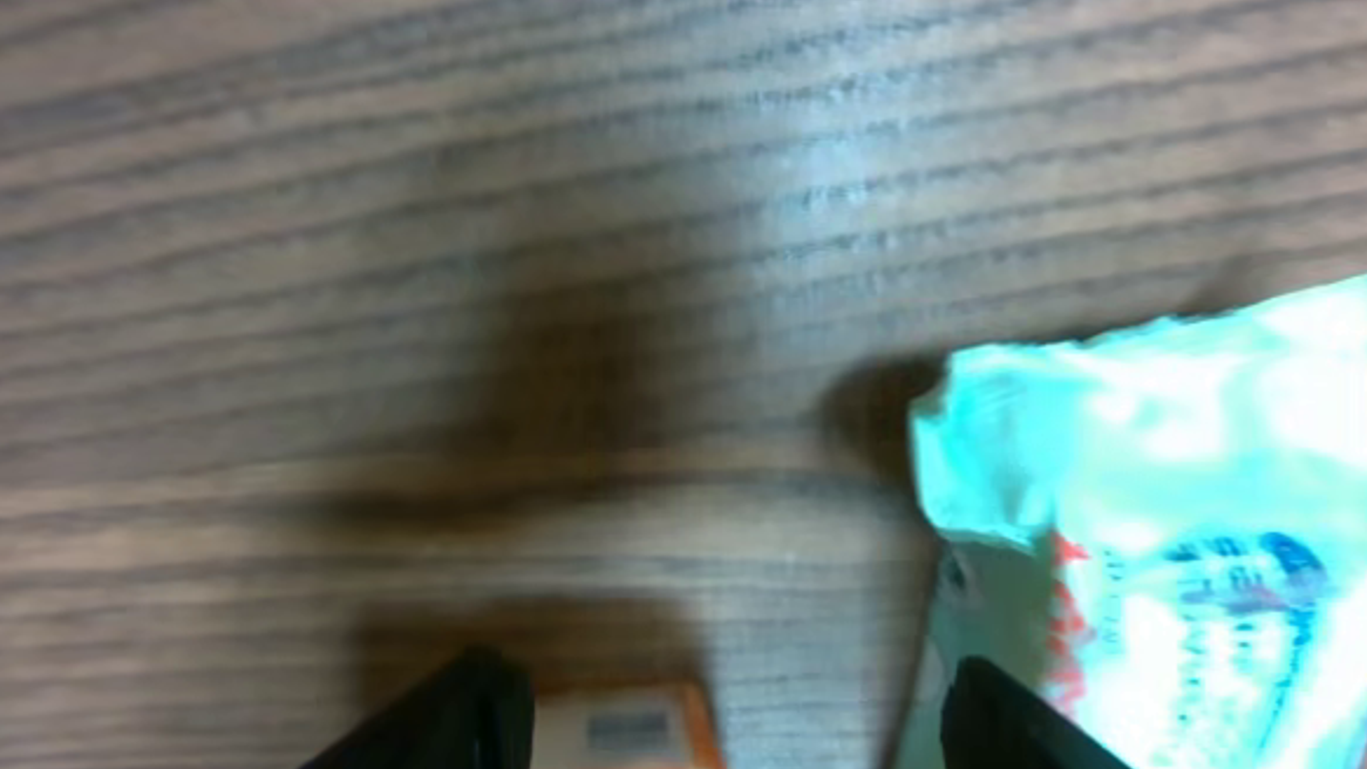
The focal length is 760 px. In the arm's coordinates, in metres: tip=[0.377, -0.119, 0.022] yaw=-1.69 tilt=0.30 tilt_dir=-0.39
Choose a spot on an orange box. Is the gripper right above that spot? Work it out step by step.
Orange box: pixel (622, 760)
Where the gripper would land: (708, 603)
Gap right in the picture ≈ -0.012 m
Gap up in the picture ≈ -0.016 m
Picture right, in the arm's axes = (cos(yaw), sin(yaw)) = (cos(-1.69), sin(-1.69)) = (-0.119, -0.993)
Picture up, in the arm's axes = (-sin(yaw), cos(yaw)) = (0.993, -0.119)
Move = gap right * picture right + gap up * picture up = -0.012 * (-0.119, -0.993) + (-0.016) * (0.993, -0.119) = (-0.014, 0.014) m
New position = tip + move = (0.377, -0.119) + (-0.014, 0.014) = (0.363, -0.105) m
Length of the move = sqrt((-0.014)^2 + 0.014^2) = 0.01980 m
Lined up (within 0.02 m)? 0.01980 < 0.02, so yes
